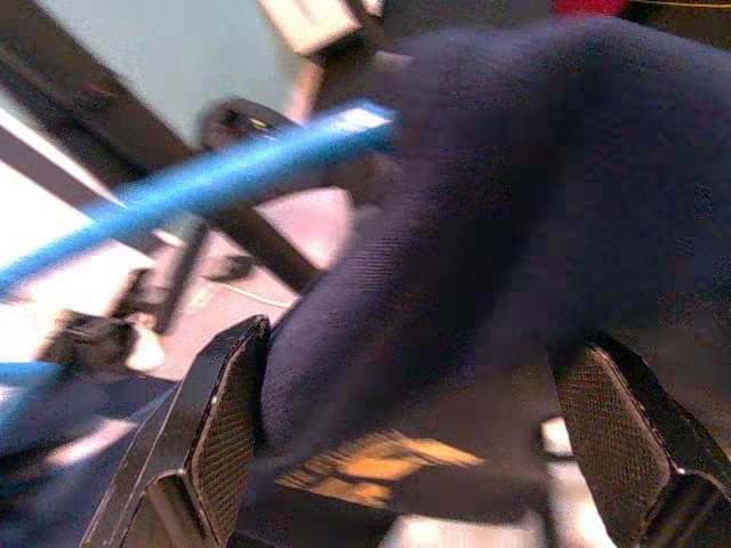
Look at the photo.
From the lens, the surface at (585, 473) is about 3.5 inches away.
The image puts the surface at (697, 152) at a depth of 2.7 inches.
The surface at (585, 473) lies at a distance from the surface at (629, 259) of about 1.7 inches.
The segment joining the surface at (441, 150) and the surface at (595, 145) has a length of 1.0 inches.
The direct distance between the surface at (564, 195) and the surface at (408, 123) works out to 1.1 inches.
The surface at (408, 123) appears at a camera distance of 2.8 inches.
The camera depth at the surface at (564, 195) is 2.9 inches.
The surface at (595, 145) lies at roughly 2.8 inches from the camera.
